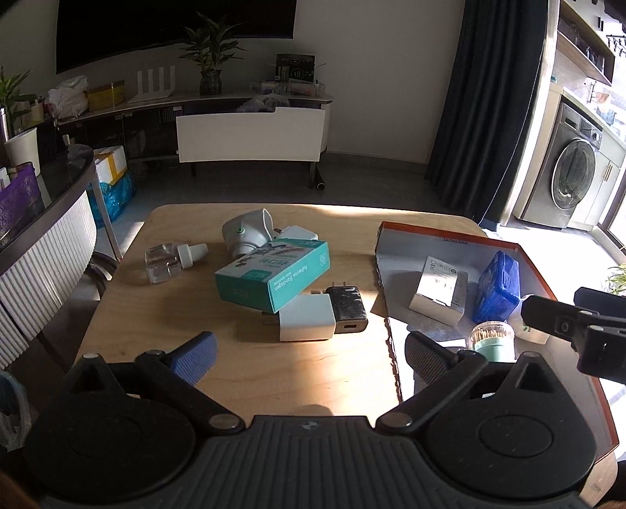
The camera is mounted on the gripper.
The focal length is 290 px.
Give a pixel on a white plug, and its distance along the optical axis in inches. Answer: (307, 323), 8.8 inches
Where along the depth axis is the point at (259, 323), counting from the camera? Report lengths in inches. Answer: 9.6
In terms of depth, which comes first from the camera: the point at (427, 146) or the point at (236, 250)? Answer: point at (236, 250)
Compute the norm of the vector from the cardboard box near (415, 243) to the point at (399, 385). Report lengths in inches. Answer: 6.5
Give the pixel coordinates of the teal box. Answer: (274, 276)
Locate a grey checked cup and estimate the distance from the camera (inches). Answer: No grey checked cup in view
